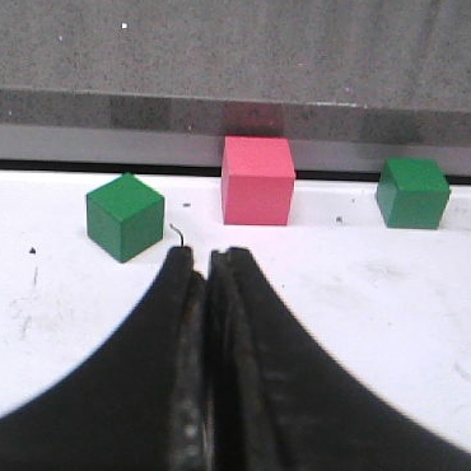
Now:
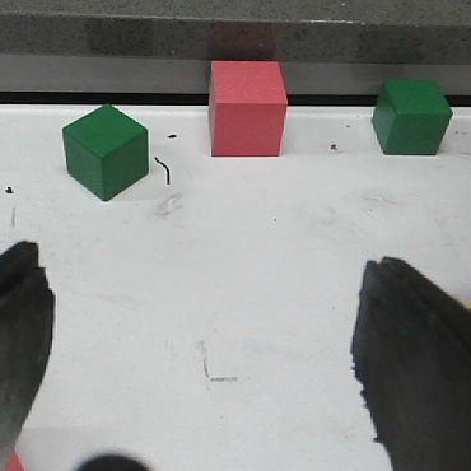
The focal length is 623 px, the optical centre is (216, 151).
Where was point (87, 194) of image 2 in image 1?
[105, 256]
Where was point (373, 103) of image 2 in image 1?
[376, 180]
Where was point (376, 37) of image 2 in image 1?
[378, 119]
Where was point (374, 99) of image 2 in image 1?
[377, 176]
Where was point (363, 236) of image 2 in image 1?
[367, 304]
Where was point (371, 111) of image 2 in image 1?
[374, 187]
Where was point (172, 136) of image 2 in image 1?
[186, 205]
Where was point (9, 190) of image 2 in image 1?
[32, 250]
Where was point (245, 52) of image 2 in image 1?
[256, 129]
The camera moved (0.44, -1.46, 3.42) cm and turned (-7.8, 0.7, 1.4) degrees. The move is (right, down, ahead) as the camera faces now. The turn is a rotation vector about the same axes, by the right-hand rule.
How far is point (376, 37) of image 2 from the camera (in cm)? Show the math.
In image 1: (378, 119)
Lens distortion: small
Without the rotation = (378, 119) rotated by (7.8, -0.7, -1.4) degrees = (371, 29)
Parallax in y = 29 - 37 = -8 px, too small to triangulate
Depth by eye ≈ 54.4 cm
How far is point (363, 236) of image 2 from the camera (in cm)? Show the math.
In image 1: (367, 304)
Lens distortion: small
Without the rotation = (367, 304) rotated by (7.8, -0.7, -1.4) degrees = (358, 213)
Parallax in y = 213 - 236 = -23 px
Pixels from centre = 213 - 151 = 62 px
Depth = (focal length * move down - pixels from centre * move ahead) / parallax = (623 * (-1.46) - 62 * 3.42) / (-23) = (-909.58 - 212.04) / (-23) = -1121.62 / (-23) = 48.8 cm
